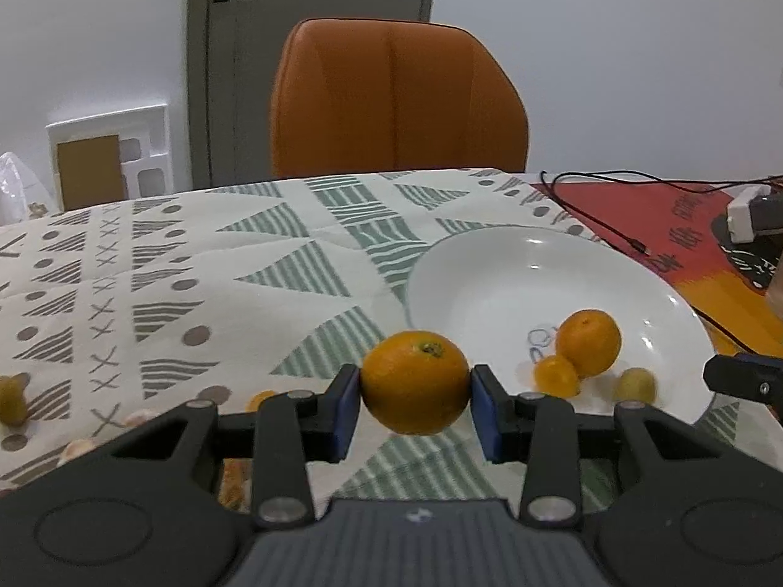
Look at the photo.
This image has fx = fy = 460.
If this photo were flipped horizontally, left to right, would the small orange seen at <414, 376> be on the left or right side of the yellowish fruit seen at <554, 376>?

right

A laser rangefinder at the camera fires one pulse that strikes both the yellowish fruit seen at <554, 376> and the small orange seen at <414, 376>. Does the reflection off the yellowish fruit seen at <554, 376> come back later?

yes

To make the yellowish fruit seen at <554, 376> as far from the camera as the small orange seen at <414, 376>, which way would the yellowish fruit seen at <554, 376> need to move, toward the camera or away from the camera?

toward the camera

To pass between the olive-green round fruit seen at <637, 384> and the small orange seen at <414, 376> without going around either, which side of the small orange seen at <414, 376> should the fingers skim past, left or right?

right

